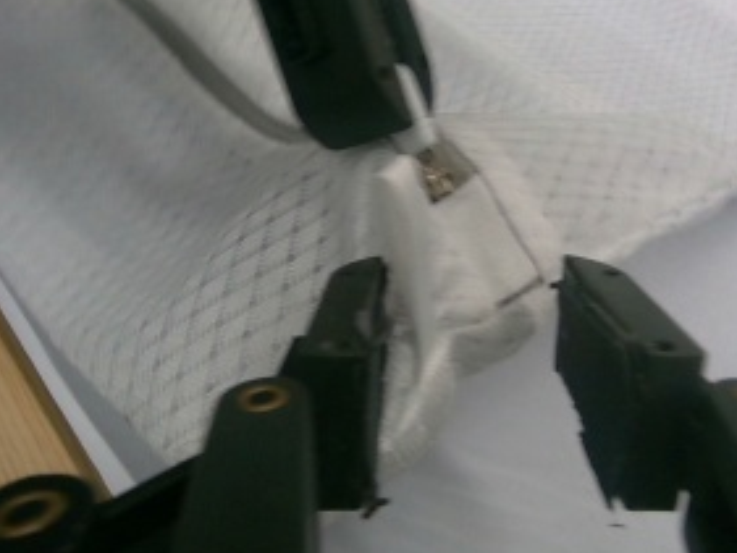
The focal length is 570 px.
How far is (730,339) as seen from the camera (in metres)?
0.173

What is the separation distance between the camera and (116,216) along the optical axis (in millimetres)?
181

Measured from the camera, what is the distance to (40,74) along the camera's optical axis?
206mm

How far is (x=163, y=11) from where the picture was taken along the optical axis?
22.7 centimetres

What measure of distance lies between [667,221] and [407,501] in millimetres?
94

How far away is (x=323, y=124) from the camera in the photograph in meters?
0.111

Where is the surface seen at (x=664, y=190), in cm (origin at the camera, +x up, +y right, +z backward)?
(1.9, 6.6, -12.1)

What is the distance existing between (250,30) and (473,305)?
7.09 inches

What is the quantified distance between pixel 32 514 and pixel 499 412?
0.406 ft

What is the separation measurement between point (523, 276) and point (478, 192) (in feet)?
0.056

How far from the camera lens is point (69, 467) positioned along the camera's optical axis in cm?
15.3

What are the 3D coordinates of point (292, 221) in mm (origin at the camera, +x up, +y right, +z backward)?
(14, -19, -151)

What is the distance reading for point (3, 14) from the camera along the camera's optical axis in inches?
8.58

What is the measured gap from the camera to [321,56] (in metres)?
0.105

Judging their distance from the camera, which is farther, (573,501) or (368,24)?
(573,501)

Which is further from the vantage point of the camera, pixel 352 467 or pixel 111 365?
pixel 111 365

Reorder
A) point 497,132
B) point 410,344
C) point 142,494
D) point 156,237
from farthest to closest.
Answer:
point 156,237 > point 497,132 > point 410,344 > point 142,494

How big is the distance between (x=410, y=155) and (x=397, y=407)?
0.043m

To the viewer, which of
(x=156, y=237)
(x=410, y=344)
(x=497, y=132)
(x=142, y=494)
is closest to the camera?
(x=142, y=494)

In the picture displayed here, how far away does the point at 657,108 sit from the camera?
0.727ft

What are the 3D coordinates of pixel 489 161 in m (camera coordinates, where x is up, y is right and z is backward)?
(0.022, 0.023, -0.104)

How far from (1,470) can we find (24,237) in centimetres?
6.5
